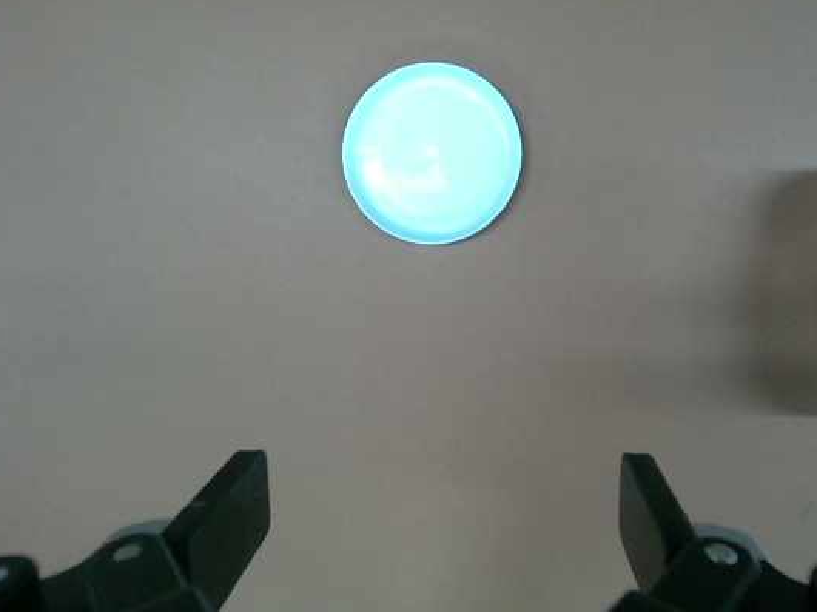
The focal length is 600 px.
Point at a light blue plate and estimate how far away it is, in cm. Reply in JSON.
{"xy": [433, 137], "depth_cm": 62.5}
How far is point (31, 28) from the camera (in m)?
0.647
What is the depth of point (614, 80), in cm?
61.6
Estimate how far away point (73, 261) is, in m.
0.660
